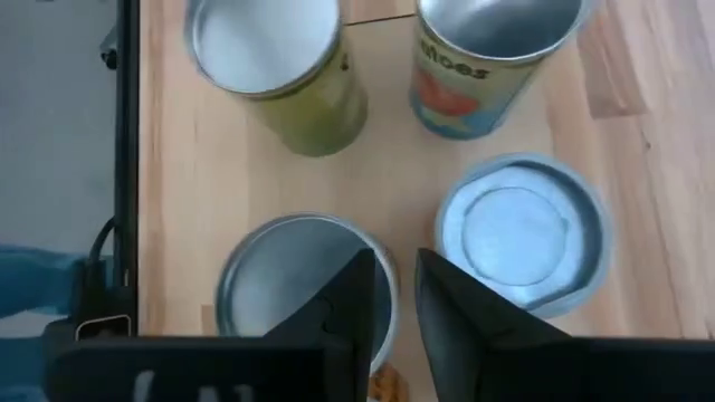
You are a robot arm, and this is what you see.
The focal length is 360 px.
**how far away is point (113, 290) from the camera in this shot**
roughly 28.6 centimetres

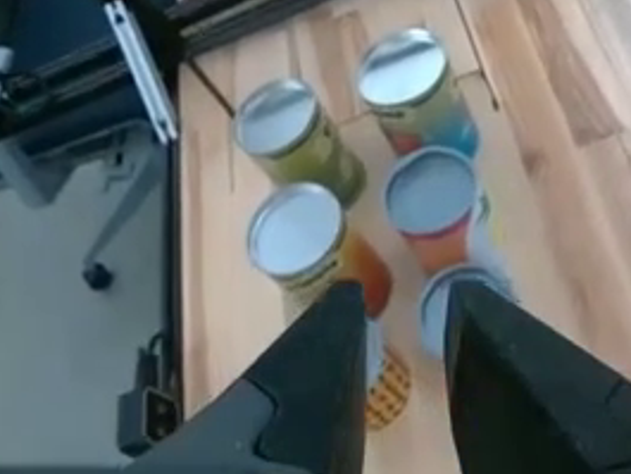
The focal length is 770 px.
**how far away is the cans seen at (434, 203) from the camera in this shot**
roughly 49.2 centimetres

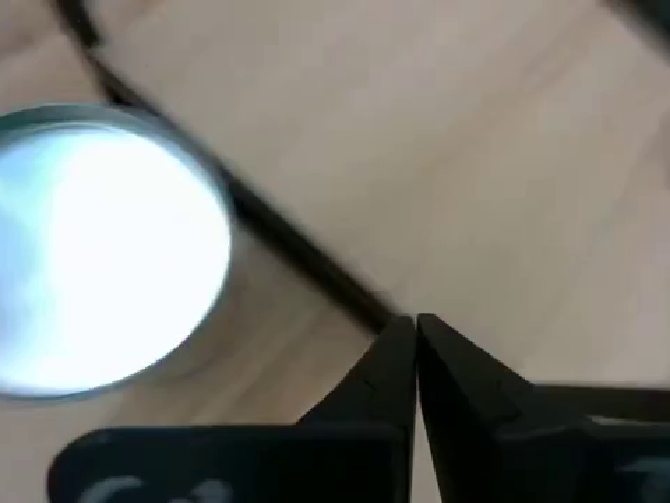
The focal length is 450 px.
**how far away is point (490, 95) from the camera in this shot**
roughly 21.0 centimetres

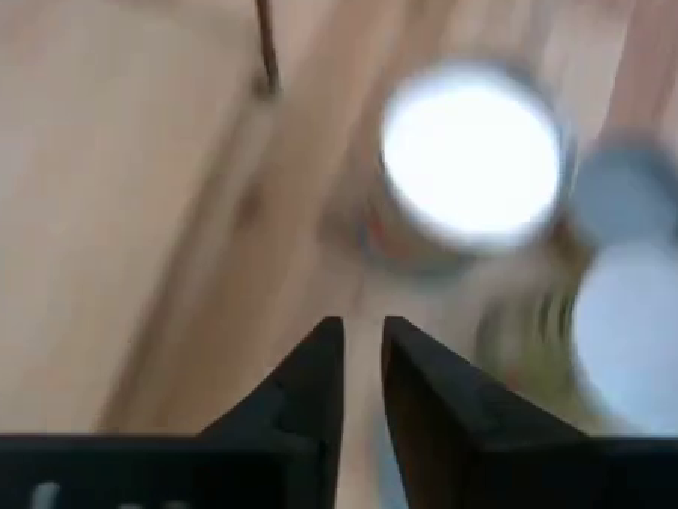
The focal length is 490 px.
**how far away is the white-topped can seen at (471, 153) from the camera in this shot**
roughly 17.2 centimetres

